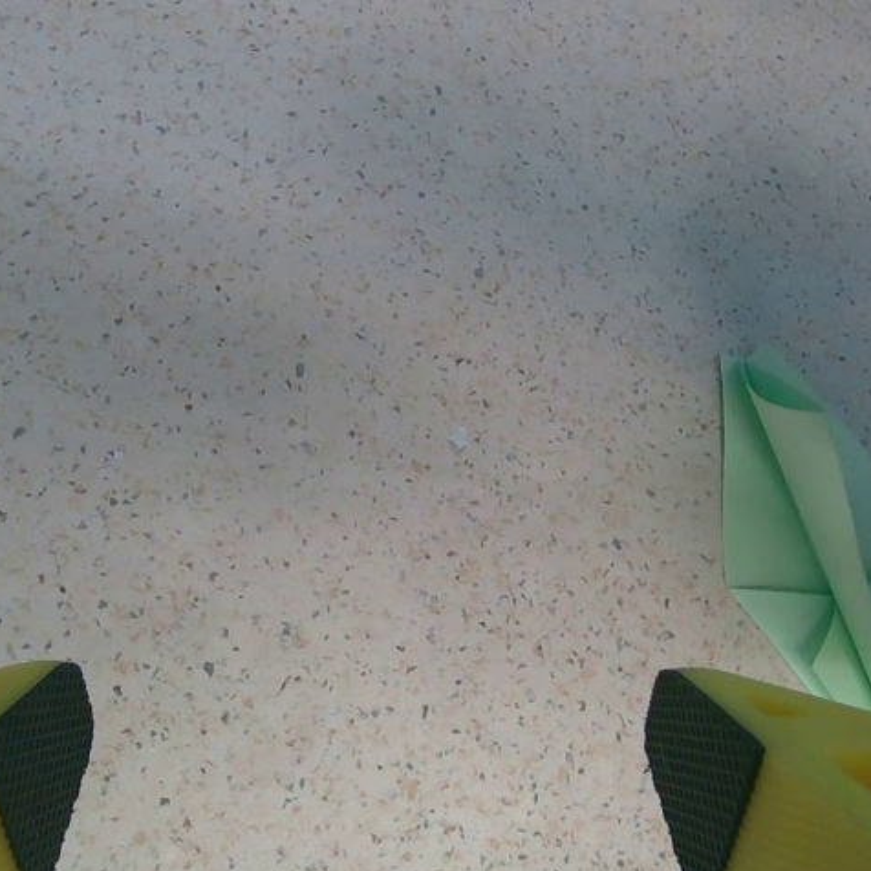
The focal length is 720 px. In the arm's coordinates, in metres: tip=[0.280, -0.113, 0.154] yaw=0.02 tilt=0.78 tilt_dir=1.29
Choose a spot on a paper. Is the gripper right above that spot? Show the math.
Paper: at (827, 557)
Going straight down, the gripper lands at: (244, 657)
Error right in the picture ≈ 0.237 m
Error up in the picture ≈ 0.038 m
Picture right, in the arm's axes = (cos(yaw), sin(yaw)) = (cos(0.02), sin(0.02)) = (1.000, 0.020)
Picture up, in the arm's axes = (-sin(yaw), cos(yaw)) = (-0.020, 1.000)
Move = error right · picture right + error up · picture up = 0.237 · (1.000, 0.020) + 0.038 · (-0.020, 1.000) = (0.236, 0.043) m
New position = tip + move = (0.280, -0.113) + (0.236, 0.043) = (0.516, -0.070) m
Distance to move = √(0.236² + 0.043²) = 0.240 m
Lined up (within 0.02 m)? 0.240 ≥ 0.02, so no
